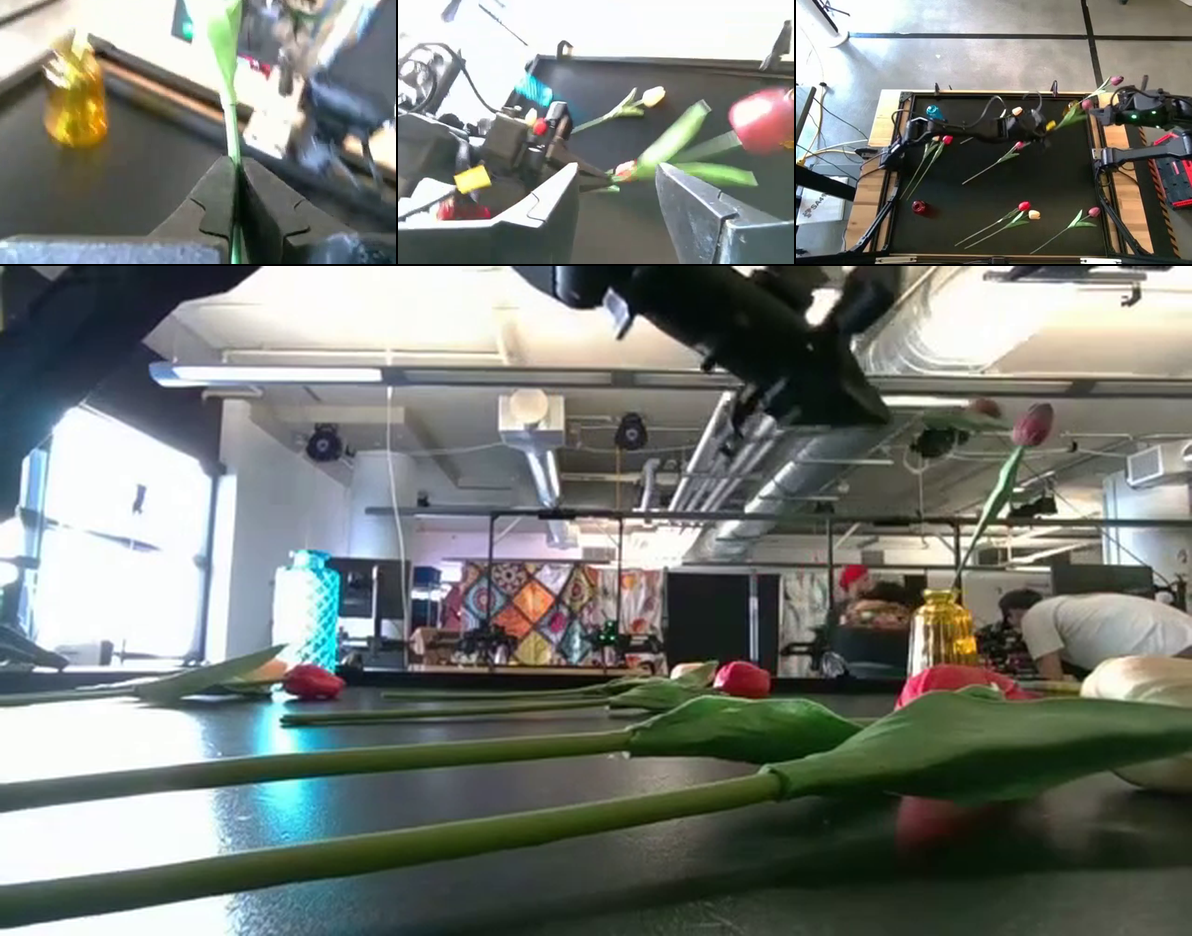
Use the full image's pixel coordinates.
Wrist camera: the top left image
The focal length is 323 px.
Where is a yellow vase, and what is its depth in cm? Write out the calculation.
Location: (77, 95)
Opposite edges: (49, 89), (104, 88)
Size in pixels = sqrt((104 - 49)**2 + (89 - 88)**2) = 55 px
Real size ~ 5.4 cm
Depth = focal length * real size / size in pixels = 323 * 5.4 / 55 = 31.7 cm
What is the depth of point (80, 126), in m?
0.349
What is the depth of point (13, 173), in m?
0.324
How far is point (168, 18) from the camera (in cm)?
252.1
